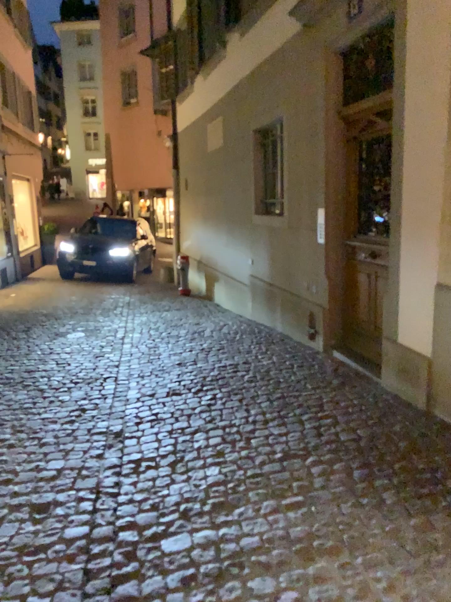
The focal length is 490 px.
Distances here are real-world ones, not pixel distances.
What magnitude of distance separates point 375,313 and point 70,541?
2735 mm

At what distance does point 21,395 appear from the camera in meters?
3.91

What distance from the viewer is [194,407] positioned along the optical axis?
3477mm

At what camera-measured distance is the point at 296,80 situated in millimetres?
4465

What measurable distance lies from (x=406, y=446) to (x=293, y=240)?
273cm

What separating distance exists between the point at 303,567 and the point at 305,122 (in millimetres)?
3654

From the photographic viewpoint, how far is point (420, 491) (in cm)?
220

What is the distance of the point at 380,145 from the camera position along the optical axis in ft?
12.1

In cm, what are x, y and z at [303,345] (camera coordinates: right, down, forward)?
(77, 50, 486)

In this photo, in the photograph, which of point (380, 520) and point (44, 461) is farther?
point (44, 461)

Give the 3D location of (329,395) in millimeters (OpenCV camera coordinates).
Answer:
(733, 707, 3479)

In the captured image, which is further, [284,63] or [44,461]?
[284,63]

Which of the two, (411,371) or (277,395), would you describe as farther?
(277,395)

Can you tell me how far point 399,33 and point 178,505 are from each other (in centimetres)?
292

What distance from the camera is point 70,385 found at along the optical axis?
13.5 feet

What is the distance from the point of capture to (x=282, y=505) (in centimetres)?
220

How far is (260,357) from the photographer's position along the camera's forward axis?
179 inches

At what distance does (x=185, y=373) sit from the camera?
4238mm

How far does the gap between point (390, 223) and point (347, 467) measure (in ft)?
5.21

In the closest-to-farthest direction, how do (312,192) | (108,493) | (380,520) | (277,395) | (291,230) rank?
(380,520) < (108,493) < (277,395) < (312,192) < (291,230)

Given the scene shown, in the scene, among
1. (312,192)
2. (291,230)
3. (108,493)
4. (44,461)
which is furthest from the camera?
(291,230)

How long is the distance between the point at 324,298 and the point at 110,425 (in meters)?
2.18

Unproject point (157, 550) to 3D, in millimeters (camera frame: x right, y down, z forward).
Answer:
(-269, 1024, 1982)
